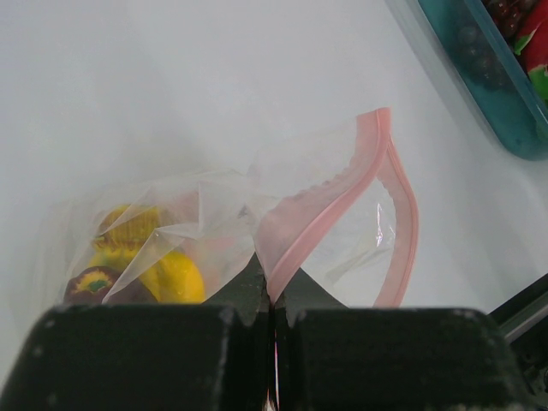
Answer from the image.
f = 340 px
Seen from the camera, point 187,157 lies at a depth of 34.9 centimetres.
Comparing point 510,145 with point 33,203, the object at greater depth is point 510,145.
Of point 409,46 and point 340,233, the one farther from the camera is point 409,46.
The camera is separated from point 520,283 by 40.3 centimetres.
